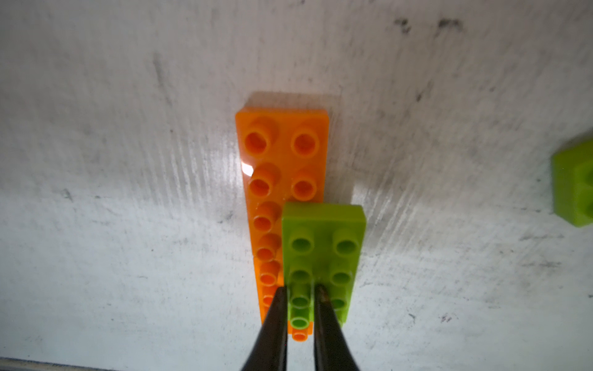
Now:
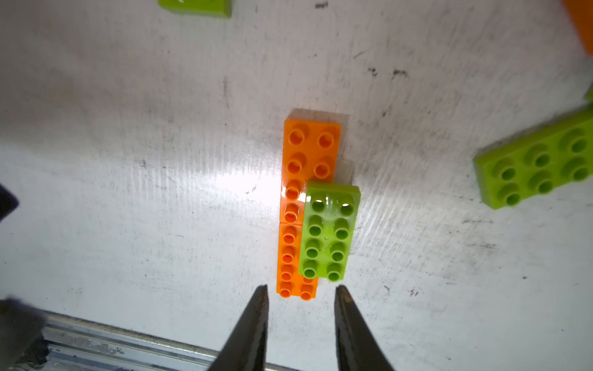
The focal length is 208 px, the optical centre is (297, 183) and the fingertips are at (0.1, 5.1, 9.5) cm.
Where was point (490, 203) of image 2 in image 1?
[572, 218]
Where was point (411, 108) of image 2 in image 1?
[464, 85]
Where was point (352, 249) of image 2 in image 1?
[368, 280]
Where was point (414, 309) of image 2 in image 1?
[444, 335]
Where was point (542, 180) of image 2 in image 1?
out of view
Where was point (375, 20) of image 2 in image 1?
out of view
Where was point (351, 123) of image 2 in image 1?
[367, 115]
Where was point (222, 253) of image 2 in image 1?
[201, 292]
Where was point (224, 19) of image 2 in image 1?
out of view
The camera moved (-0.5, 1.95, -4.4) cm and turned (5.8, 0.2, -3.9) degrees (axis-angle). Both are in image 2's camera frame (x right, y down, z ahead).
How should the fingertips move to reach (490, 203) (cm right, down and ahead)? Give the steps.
Match in image 1: (572, 218)
Lens distortion: small
Without the rotation = (572, 218) rotated by (-5.8, -0.2, 3.9) degrees = (574, 259)
Disparity in x = 574 - 490 = 84 px
Pixels from centre = 574 - 297 = 277 px
Depth = (focal length × move right - pixels from centre × move ahead) / disparity = (208 × (-0.5) - 277 × (-4.4)) / 84 = (-104 - (-1218.8)) / 84 = 1114.8 / 84 = 13.3 cm
Right of the camera = (x - centre x) × depth / focal length = (490 - 297) × 13.3 / 208 = 12.3 cm
Down from the camera = (y - centre y) × depth / focal length = (203 - 183) × 13.3 / 208 = 1.3 cm
From the fingertips = (right, down, depth) - fingertips = (12.3, 1.3, 13.3) - (0.1, 5.1, 9.5) = (12.2, -3.8, 3.8) cm
If I closed now, would that point be between the fingertips? no
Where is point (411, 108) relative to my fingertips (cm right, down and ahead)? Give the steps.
Match in image 1: (464, 85)
Lens distortion: small
Without the rotation = (464, 85) rotated by (-5.8, -0.2, 3.9) degrees = (462, 121)
Disparity in x = 462 - 411 = 51 px
Pixels from centre = 462 - 297 = 165 px
Depth = (focal length × move right - pixels from centre × move ahead) / disparity = (208 × (-0.5) - 165 × (-4.4)) / 51 = (-104 - (-726)) / 51 = 622 / 51 = 12.2 cm
Right of the camera ≈ 6.7 cm
Down from the camera ≈ -4.1 cm
From the fingertips = (right, down, depth) - fingertips = (6.7, -4.1, 12.2) - (0.1, 5.1, 9.5) = (6.6, -9.2, 2.7) cm
If I closed now, would that point be between the fingertips? no
